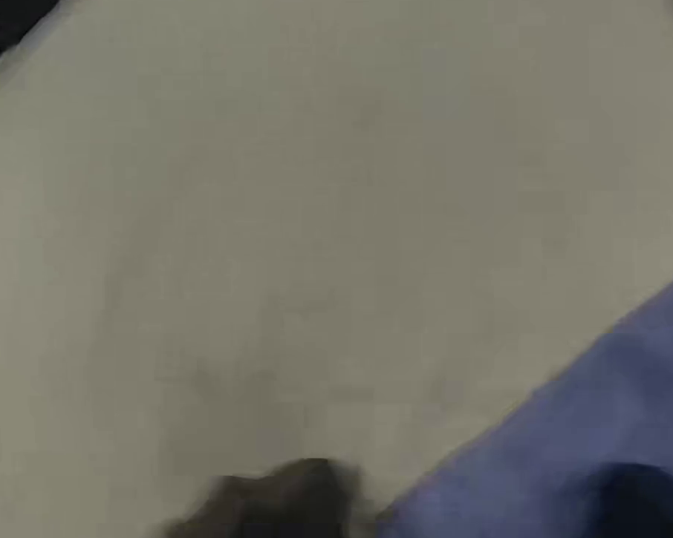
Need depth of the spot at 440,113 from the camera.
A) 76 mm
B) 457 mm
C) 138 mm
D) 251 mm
C)
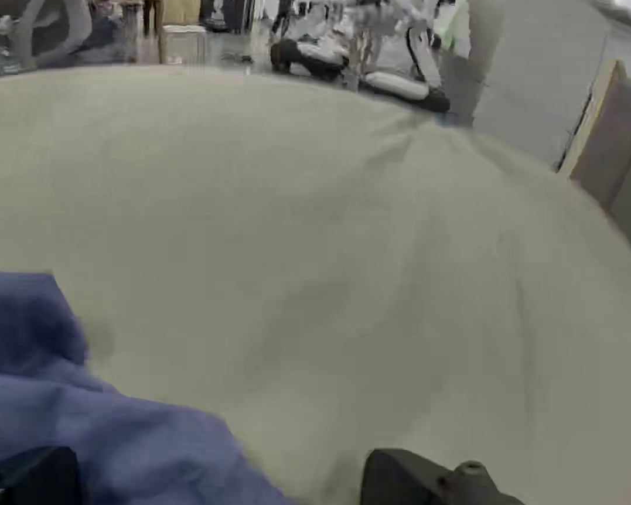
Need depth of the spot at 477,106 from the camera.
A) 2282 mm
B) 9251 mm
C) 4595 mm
A)
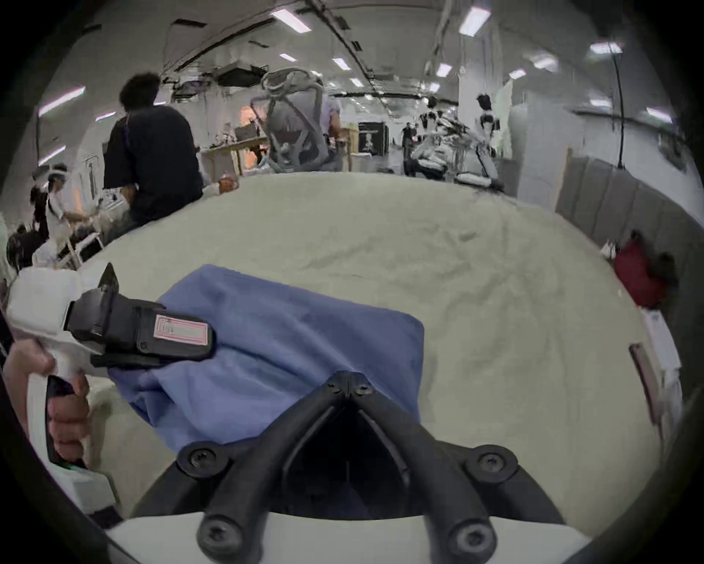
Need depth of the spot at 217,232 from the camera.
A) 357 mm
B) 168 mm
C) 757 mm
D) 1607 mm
A)
